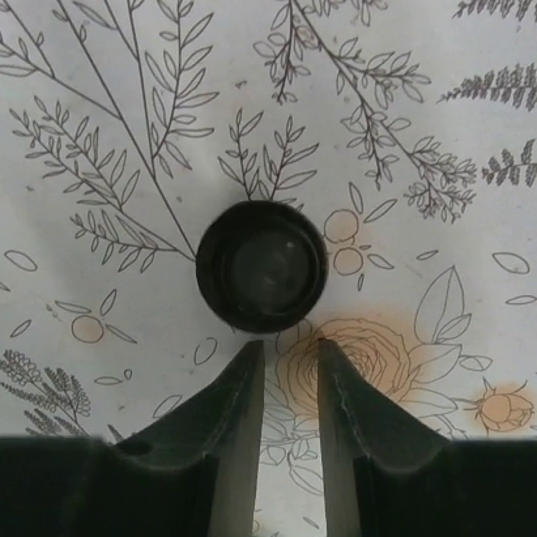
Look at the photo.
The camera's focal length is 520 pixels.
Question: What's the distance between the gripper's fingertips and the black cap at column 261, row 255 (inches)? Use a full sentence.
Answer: The Euclidean distance from the gripper fingertips to the black cap at column 261, row 255 is 1.3 inches.

